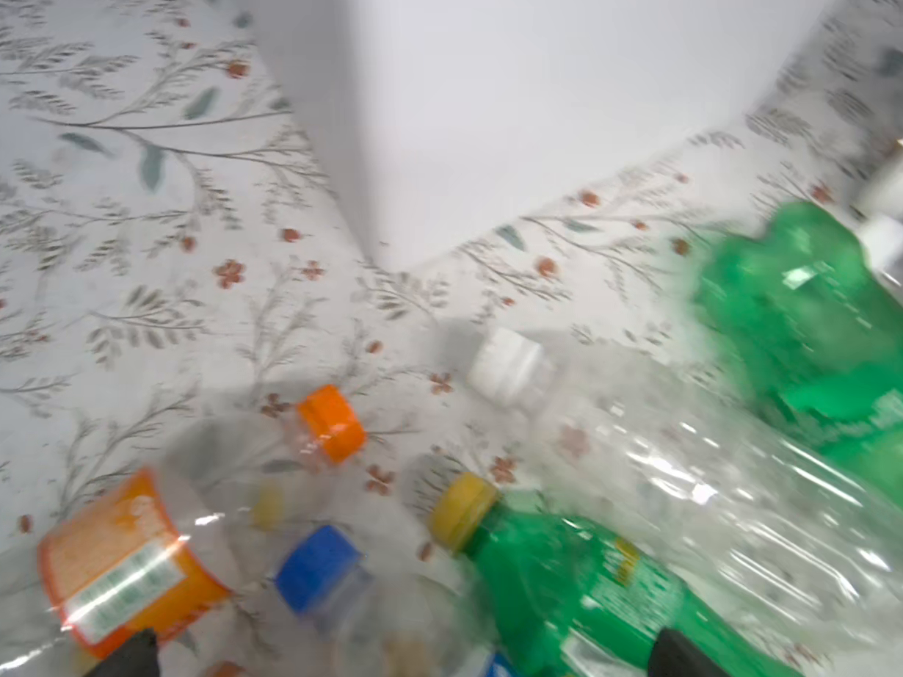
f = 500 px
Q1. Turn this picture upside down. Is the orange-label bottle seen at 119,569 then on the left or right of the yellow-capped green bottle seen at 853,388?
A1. Right.

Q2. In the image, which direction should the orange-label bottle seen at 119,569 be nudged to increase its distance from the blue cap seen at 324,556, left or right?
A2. Left.

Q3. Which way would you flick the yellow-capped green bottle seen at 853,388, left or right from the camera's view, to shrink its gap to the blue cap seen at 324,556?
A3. Left.

